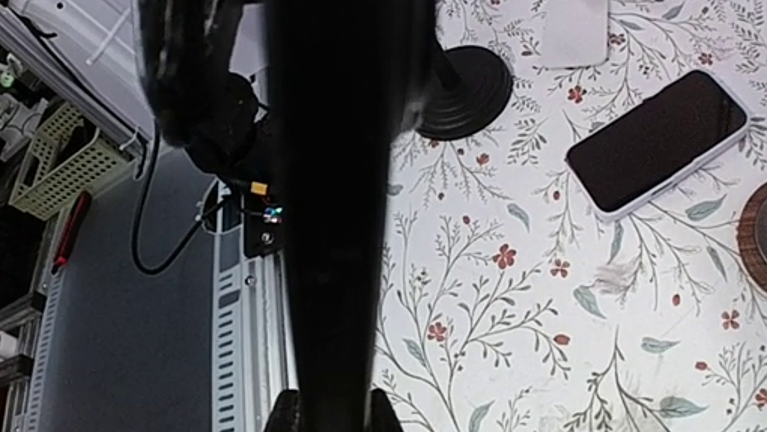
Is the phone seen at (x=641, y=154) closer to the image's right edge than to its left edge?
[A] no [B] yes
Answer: B
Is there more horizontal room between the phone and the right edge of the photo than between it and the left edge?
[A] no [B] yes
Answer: A
